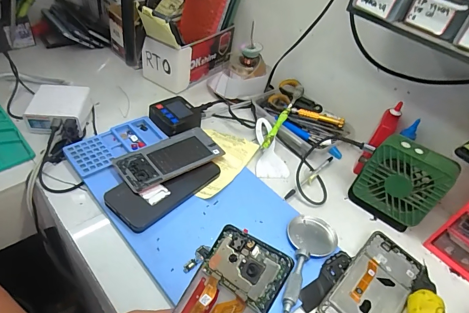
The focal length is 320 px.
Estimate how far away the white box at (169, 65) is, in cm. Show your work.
Edges: (145, 37), (186, 88)
True size ≈ 12.8 cm
Size in pixels = √((186 - 145)² + (88 - 37)²) = 65 px
Distance from the camera = focal length · true size / size in pixels = 320 · 12.8 / 65 = 63.0 cm
